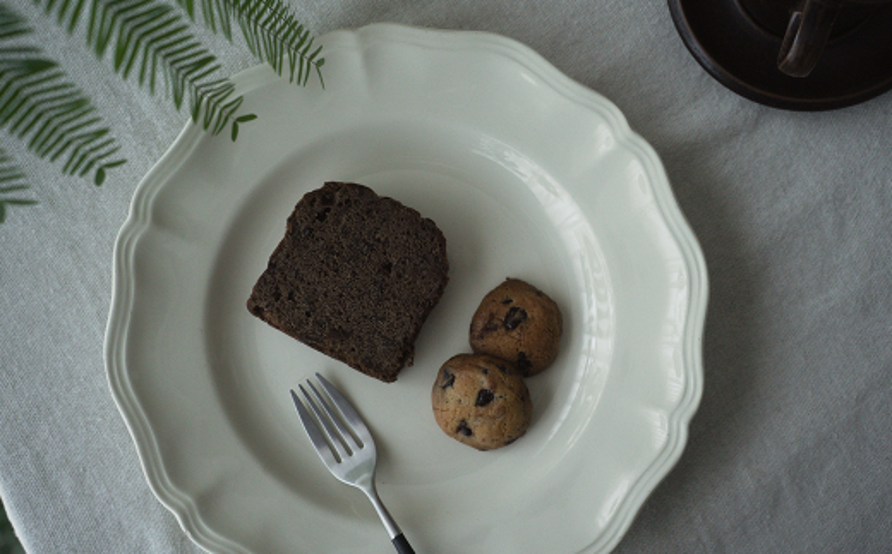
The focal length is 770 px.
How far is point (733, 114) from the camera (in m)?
0.320
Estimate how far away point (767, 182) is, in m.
0.321
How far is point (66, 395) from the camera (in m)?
0.321
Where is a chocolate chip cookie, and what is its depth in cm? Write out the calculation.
Pixel: (481, 402)
Endpoints: (438, 374), (525, 431)
Size in pixels = √((525 - 438)² + (431 - 374)²) = 104 px
Physical size ≈ 4.1 cm
Depth = focal length × physical size / size in pixels = 770 × 4.1 / 104 = 30.4 cm
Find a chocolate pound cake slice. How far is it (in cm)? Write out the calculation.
Pixel: (354, 278)
Endpoints: (287, 225), (419, 330)
Size in pixels = √((419 - 287)² + (330 - 225)²) = 169 px
Physical size ≈ 6.9 cm
Depth = focal length × physical size / size in pixels = 770 × 6.9 / 169 = 31.4 cm
